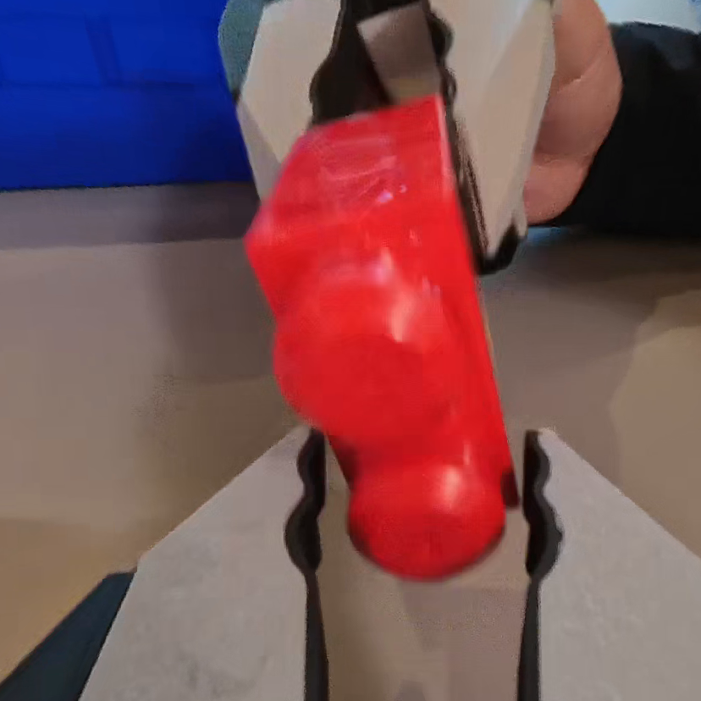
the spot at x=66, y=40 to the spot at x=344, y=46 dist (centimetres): 17.5
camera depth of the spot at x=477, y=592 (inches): 8.4
